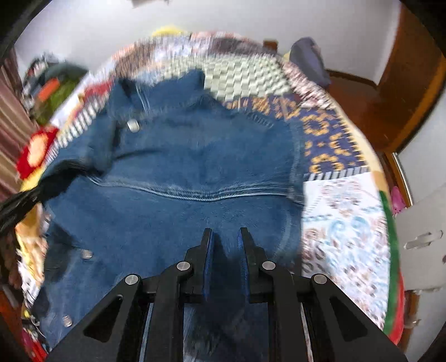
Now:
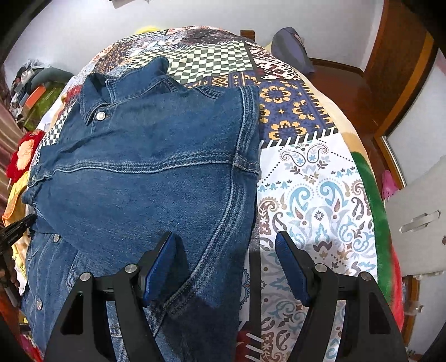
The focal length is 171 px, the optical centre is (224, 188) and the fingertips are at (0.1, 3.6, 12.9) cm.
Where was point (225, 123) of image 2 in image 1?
[279, 156]
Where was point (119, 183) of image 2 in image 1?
[165, 207]
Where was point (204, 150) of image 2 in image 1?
[263, 182]
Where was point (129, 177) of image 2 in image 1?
[178, 203]
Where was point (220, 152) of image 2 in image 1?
[277, 185]
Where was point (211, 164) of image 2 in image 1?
[271, 195]
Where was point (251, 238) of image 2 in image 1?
[297, 262]
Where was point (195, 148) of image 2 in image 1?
[254, 180]
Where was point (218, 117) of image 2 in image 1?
[271, 149]
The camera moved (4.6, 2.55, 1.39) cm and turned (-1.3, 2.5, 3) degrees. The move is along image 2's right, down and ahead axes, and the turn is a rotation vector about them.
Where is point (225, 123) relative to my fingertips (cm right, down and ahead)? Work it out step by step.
Match in image 1: (279, 156)
Lens distortion: small
Without the rotation = (279, 156) rotated by (1.3, -2.5, -3) degrees = (269, 150)
Shift in x = 269 - 225 = 44 px
Pixels from centre = 269 - 224 = 45 px
Depth = (focal length * move right - pixels from centre * move ahead) / shift = (171 * 4.6 - 45 * 1.39) / 44 = (786.6 - 62.55) / 44 = 724.05 / 44 = 16.5 cm
Right of the camera: about 0.0 cm
Down from the camera: about -6.6 cm
Offset = (right, down, depth) - fingertips = (0.0, -6.6, 16.5) - (0.1, 3.6, 12.9) = (-0.1, -10.2, 3.6) cm
Between the fingers? no
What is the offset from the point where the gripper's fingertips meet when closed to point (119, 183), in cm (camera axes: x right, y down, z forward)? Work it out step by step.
Match in image 1: (165, 207)
Lens distortion: too large to triangulate
Estimated depth: about 15.7 cm
Right of the camera: about -11.2 cm
Down from the camera: about -0.5 cm
Offset = (right, down, depth) - fingertips = (-11.2, -0.5, 15.7) - (0.1, 3.6, 12.9) = (-11.3, -4.1, 2.8) cm
Between the fingers? no
